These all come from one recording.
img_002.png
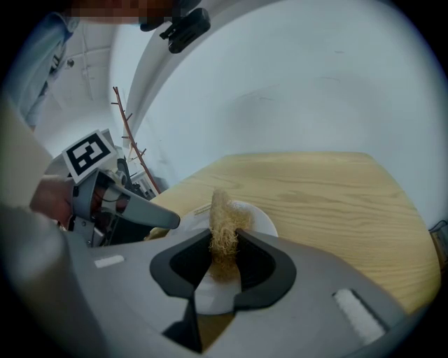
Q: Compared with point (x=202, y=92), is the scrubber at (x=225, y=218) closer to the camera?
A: Yes
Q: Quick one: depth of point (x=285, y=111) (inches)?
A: 11.3 inches
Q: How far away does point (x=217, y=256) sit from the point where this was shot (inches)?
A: 3.4 inches
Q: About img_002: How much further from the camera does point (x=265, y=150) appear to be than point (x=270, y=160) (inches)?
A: 3.3 inches
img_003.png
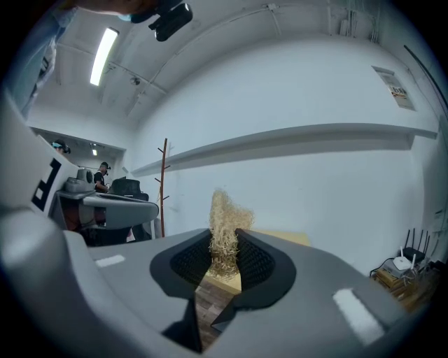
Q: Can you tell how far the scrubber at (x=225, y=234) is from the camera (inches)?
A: 3.5 inches
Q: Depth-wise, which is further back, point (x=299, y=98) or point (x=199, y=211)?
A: Point (x=199, y=211)
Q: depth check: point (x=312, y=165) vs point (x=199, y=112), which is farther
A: Point (x=199, y=112)
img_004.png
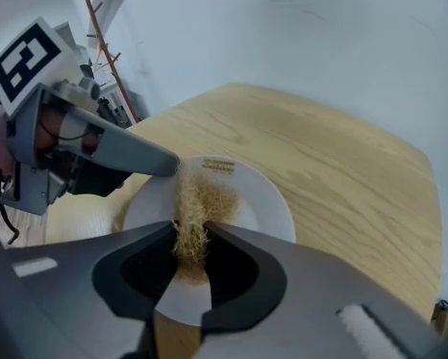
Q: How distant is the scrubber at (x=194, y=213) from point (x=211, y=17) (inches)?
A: 21.5 inches
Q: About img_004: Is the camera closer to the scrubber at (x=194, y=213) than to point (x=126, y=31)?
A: Yes
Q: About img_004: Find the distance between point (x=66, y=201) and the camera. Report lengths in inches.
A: 6.6 inches
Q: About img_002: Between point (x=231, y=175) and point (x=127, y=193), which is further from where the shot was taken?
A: Point (x=231, y=175)
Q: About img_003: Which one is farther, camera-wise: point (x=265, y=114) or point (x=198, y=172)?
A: Point (x=198, y=172)
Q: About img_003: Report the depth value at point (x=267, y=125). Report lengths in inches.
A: 26.9 inches
